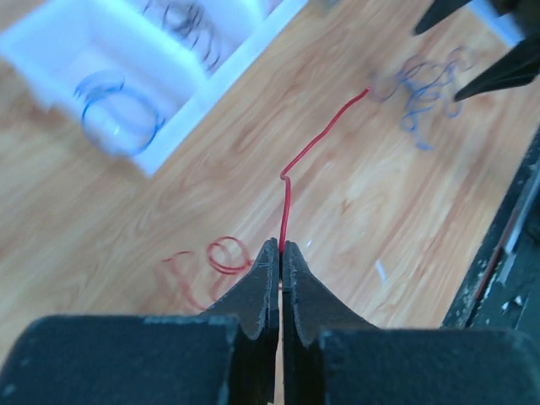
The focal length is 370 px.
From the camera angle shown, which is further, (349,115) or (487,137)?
(487,137)

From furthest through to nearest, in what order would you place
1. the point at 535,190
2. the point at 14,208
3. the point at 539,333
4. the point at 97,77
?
the point at 535,190 > the point at 539,333 > the point at 97,77 > the point at 14,208

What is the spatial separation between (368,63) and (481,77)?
0.750 ft

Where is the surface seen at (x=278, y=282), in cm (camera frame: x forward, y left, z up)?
(10.0, -0.2, -2.2)

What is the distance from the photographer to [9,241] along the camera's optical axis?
1.237ft

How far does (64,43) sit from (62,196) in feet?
0.569

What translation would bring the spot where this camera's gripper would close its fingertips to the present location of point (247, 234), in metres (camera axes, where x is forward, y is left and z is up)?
(0.296, 0.031, -0.020)

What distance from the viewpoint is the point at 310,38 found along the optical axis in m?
0.555

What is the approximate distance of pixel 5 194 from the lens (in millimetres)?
388

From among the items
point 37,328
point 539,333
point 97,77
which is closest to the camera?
point 37,328

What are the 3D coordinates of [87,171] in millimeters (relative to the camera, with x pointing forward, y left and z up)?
(416, 205, 34)

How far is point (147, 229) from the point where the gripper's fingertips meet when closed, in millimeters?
302

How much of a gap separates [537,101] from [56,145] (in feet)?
2.612

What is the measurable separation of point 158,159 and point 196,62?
0.380 ft

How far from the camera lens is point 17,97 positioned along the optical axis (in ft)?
1.372

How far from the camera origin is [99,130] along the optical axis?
0.364m

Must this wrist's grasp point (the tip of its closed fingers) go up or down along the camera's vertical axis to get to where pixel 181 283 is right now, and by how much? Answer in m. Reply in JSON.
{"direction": "down", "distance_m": 0.072}

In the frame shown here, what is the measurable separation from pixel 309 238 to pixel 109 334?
43.7 cm

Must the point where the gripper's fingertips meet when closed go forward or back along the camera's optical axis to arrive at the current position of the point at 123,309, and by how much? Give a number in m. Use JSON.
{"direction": "forward", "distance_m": 0.238}

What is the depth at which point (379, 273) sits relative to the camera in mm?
477

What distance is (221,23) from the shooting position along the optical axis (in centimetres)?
49.5

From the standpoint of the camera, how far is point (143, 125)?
0.443 metres

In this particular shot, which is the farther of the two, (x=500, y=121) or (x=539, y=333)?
(x=500, y=121)

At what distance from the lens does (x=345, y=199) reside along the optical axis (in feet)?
1.622

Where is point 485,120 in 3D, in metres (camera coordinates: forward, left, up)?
(0.611, -0.372, 0.142)
